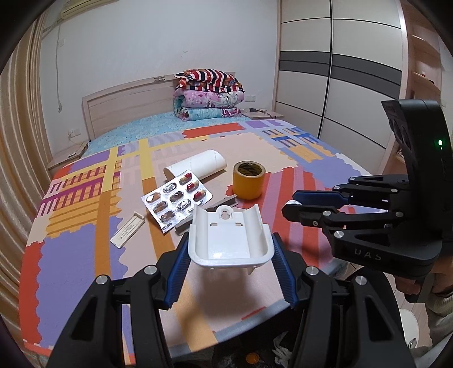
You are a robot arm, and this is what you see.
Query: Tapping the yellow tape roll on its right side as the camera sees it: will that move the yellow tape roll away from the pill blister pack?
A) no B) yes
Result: A) no
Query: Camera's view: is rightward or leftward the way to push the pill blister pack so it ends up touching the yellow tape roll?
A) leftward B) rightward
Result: B) rightward
